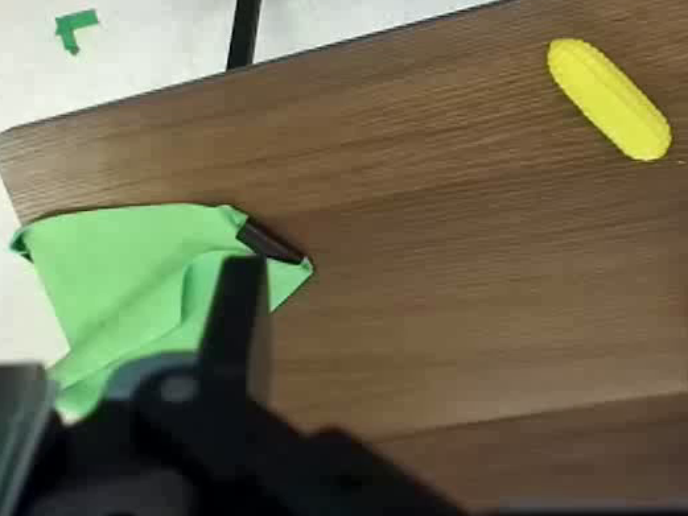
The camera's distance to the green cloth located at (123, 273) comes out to 0.766 metres.
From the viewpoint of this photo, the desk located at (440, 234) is 0.668 metres away.
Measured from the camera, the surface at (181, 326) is 0.762 metres away.
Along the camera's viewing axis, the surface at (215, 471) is 0.102 metres out.
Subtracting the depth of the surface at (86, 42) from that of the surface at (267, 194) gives -0.732 metres.
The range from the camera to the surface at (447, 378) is 0.716 metres.
